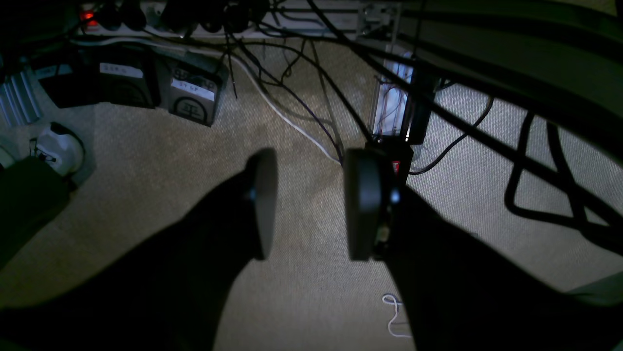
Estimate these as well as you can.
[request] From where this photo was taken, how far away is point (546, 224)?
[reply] About 683 millimetres.
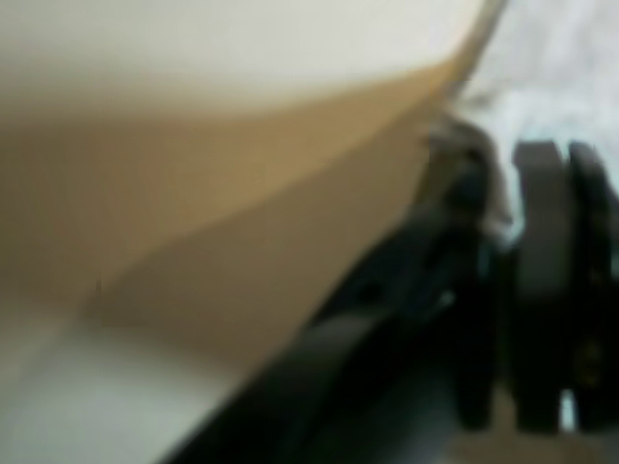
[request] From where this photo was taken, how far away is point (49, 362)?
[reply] About 184 millimetres.
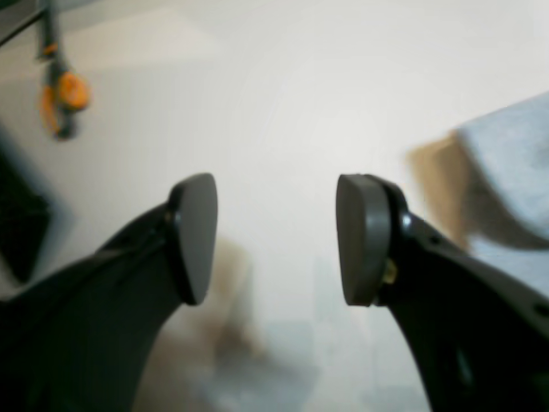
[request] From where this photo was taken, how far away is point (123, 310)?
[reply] About 70 millimetres.
